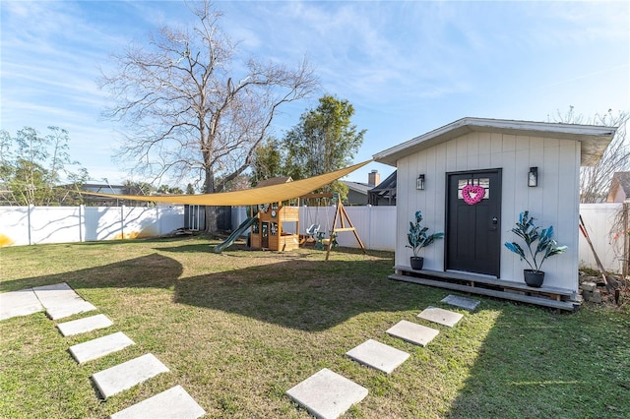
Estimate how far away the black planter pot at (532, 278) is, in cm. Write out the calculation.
Edges: (523, 276), (544, 276)
Physical span ≈ 29.5 cm
Apparent span = 544 − 523 = 21 px
Focal length ≈ 280 px
Depth = focal length × physical span / apparent span = 280 × 29.5 / 21 = 393.3 cm
